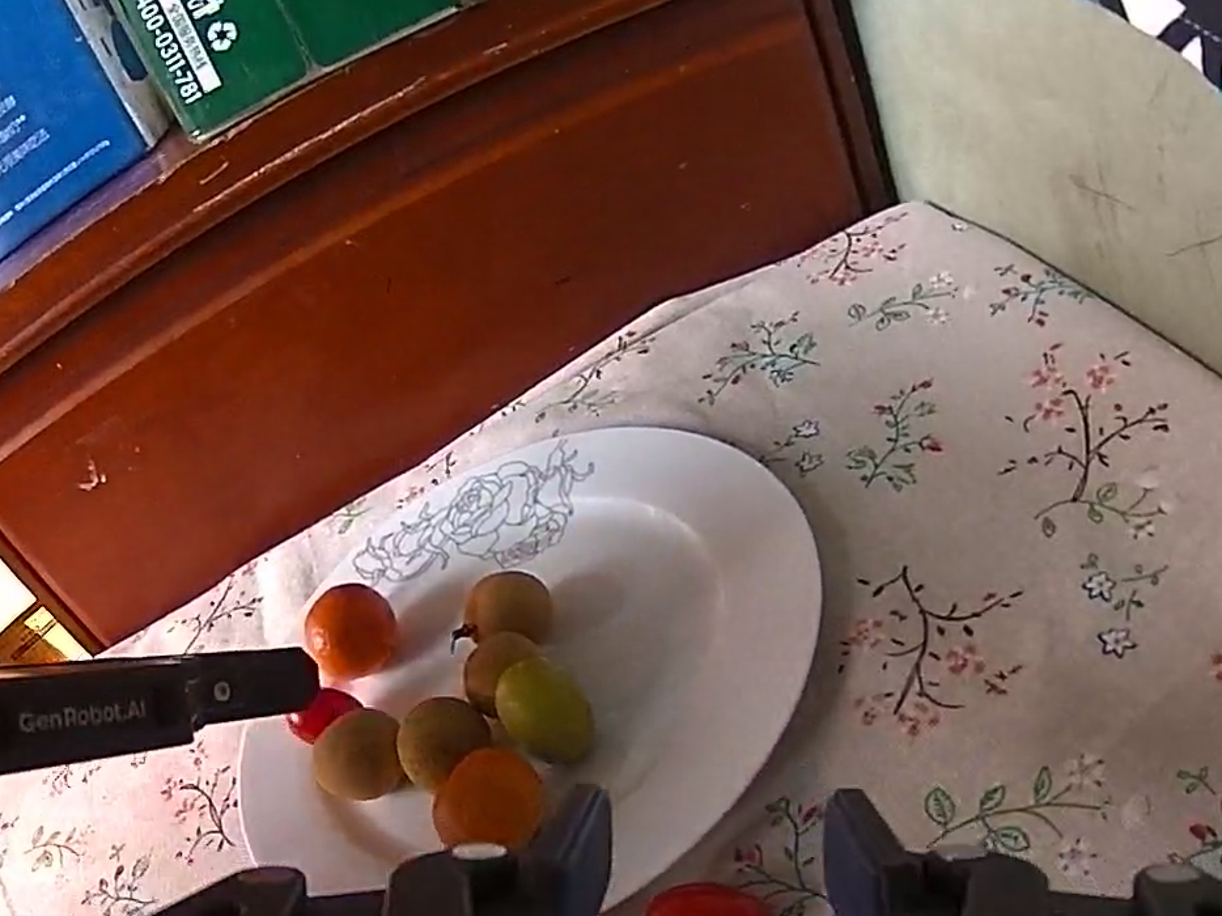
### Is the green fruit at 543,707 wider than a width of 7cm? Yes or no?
No.

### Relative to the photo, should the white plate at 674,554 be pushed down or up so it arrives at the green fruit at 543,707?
Down.

